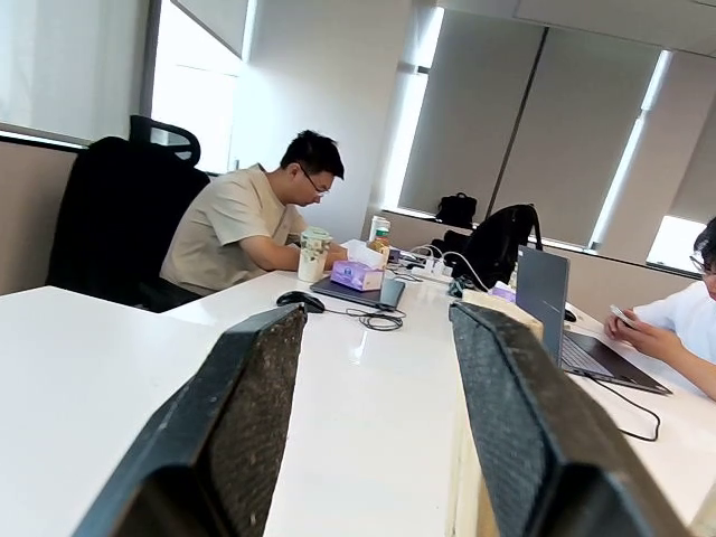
Q1. From the camera's point of view, is pixel x=274, y=452 or pixel x=130, y=318 farther away? Answer in a sentence.
A1. In terms of distance to the camera, between pixel x=130, y=318 and pixel x=274, y=452 the larger belongs to pixel x=130, y=318.

Q2. Camera distance of pixel x=255, y=360? Answer in a sentence.
A2. The depth at pixel x=255, y=360 is 7 centimeters.

Q3. In terms of distance from the camera, does pixel x=52, y=91 exceed pixel x=52, y=408? Return a boolean.
A3. true

Q4. I wonder if pixel x=206, y=214 is further away from the camera than pixel x=356, y=310. Return a boolean.
A4. true

Q5. Pixel x=274, y=452 from pixel x=255, y=360, distance? Answer in a sentence.
A5. The actual distance between pixel x=274, y=452 and pixel x=255, y=360 is close to 2 centimeters.

Q6. How far are pixel x=52, y=408 and pixel x=130, y=318 from each other? Answer in a sentence.
A6. The real-world distance between pixel x=52, y=408 and pixel x=130, y=318 is approximately 23 centimeters.

